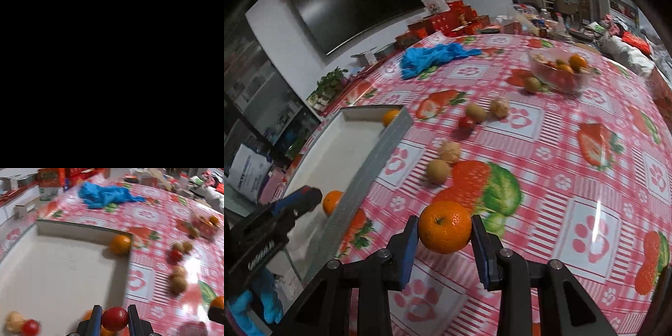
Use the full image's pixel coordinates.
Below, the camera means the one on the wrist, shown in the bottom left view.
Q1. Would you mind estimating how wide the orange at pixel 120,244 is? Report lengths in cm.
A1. It's about 3.4 cm across.

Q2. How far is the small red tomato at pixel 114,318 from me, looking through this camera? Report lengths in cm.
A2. 11.2 cm.

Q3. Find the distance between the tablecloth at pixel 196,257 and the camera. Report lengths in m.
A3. Roughly 0.291 m.

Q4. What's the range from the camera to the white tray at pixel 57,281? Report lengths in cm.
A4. About 21.2 cm from the camera.

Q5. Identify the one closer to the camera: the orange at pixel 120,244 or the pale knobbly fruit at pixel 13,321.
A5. That's the pale knobbly fruit.

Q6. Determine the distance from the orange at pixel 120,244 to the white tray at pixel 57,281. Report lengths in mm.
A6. I get 119 mm.

